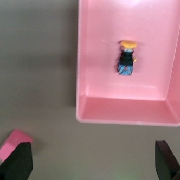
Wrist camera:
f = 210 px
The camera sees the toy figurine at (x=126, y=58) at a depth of 49.1 cm.
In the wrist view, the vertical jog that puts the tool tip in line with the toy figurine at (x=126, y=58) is 4.4 cm up.
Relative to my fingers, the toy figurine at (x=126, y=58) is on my right.
